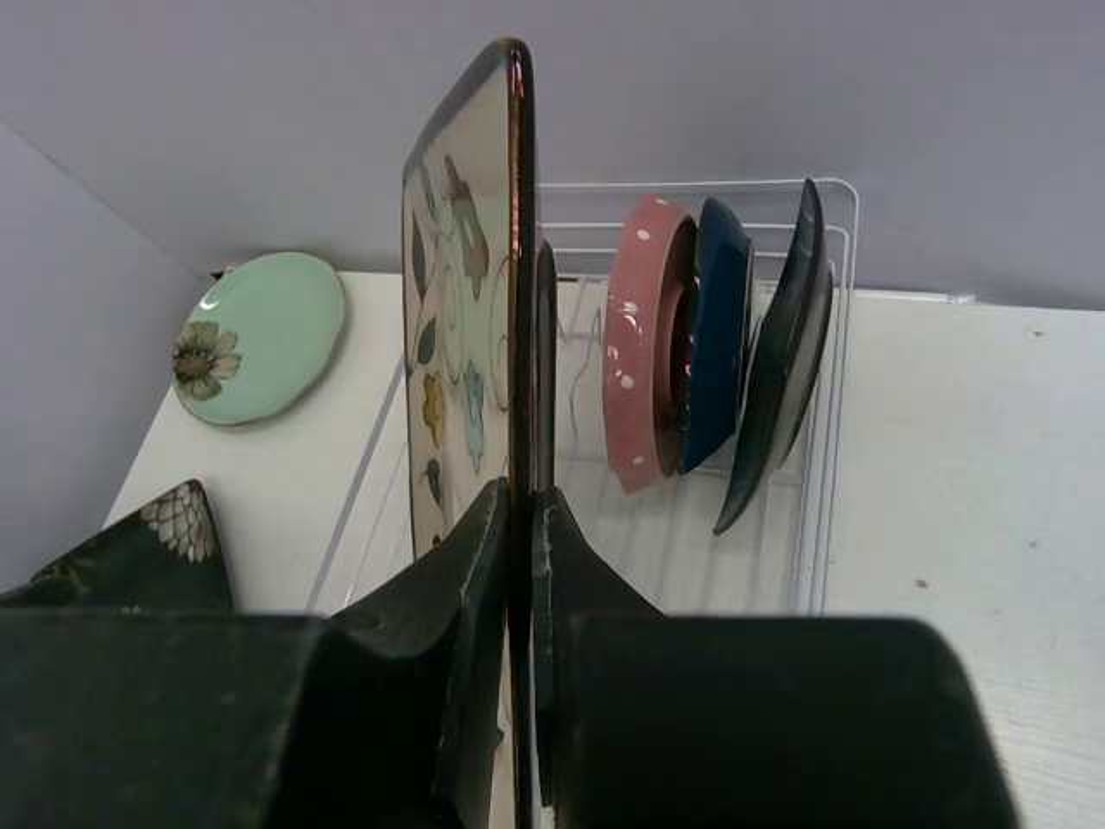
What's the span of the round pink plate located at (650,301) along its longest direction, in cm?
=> It measures roughly 17.9 cm.
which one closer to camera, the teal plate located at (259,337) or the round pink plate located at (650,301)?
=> That's the round pink plate.
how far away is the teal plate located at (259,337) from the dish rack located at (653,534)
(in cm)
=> Around 44.7 cm.
